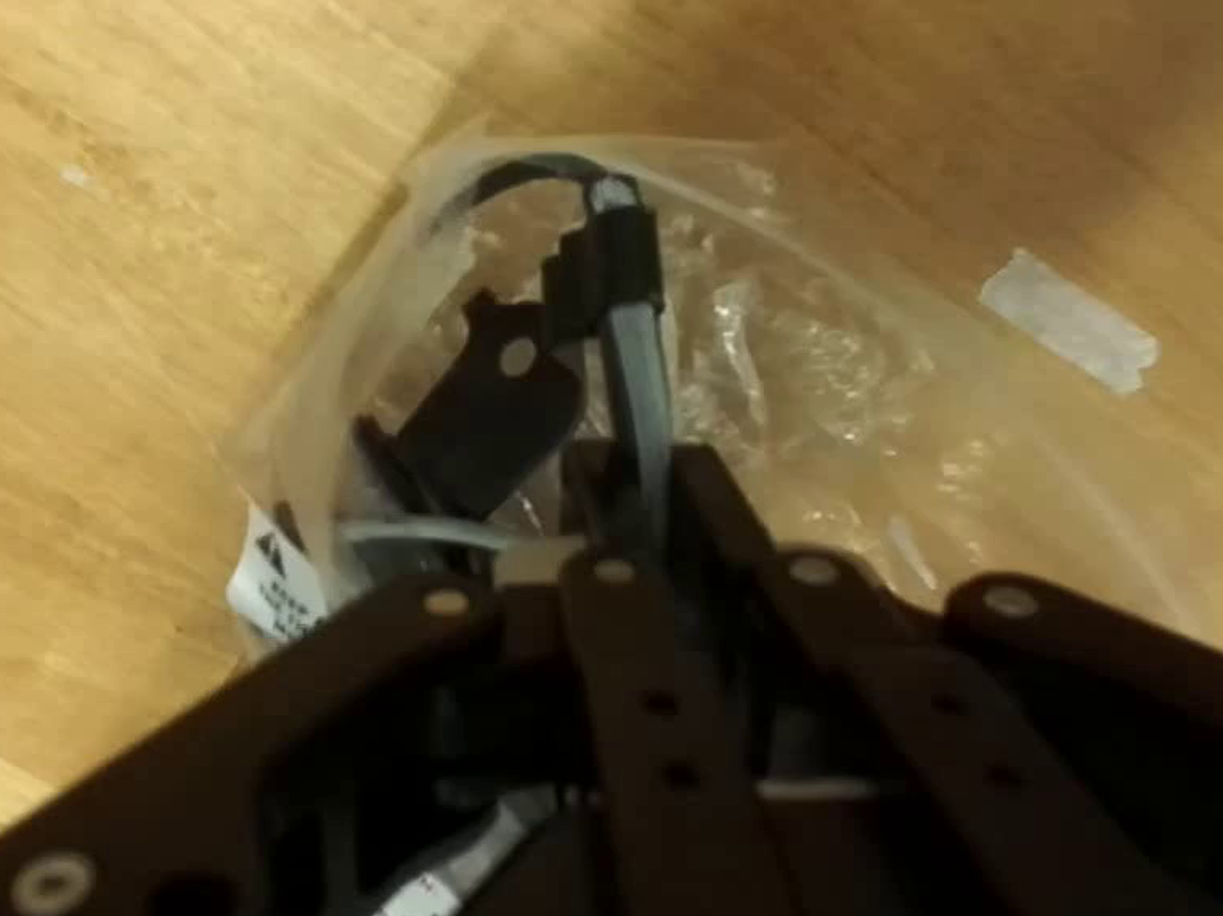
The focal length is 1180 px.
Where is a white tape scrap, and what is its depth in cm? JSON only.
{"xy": [1039, 302], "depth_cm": 24.3}
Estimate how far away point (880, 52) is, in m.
0.228
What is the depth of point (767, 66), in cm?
23.0
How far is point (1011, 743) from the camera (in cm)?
9.2
